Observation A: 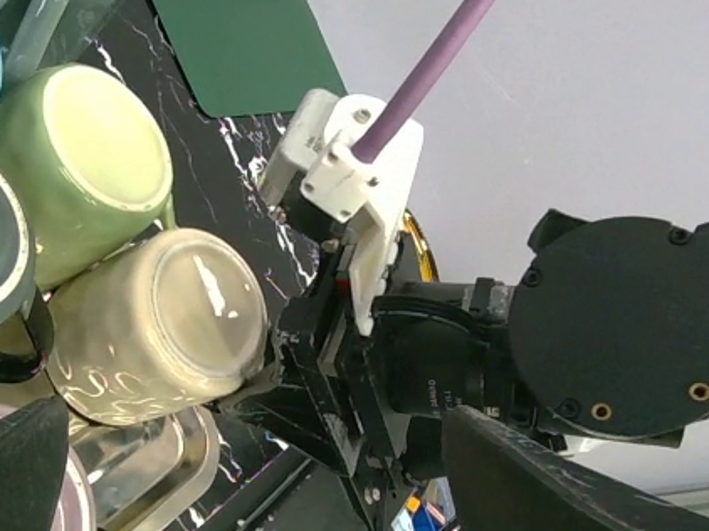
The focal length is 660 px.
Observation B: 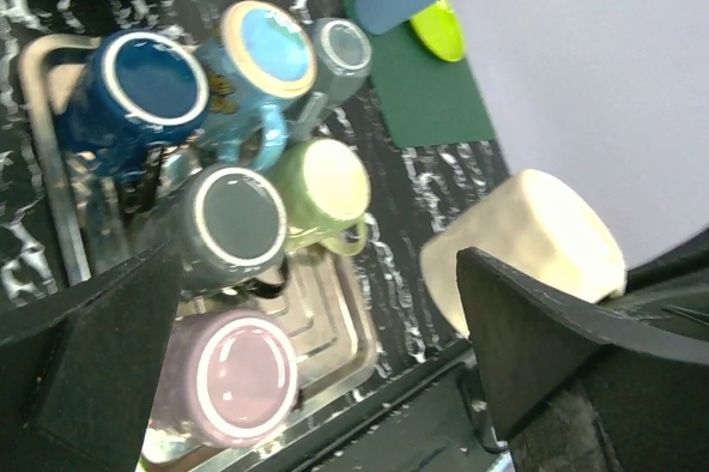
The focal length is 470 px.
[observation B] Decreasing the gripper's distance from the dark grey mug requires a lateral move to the left.
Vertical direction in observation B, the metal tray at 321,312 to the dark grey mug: up.
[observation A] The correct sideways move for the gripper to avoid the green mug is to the right.
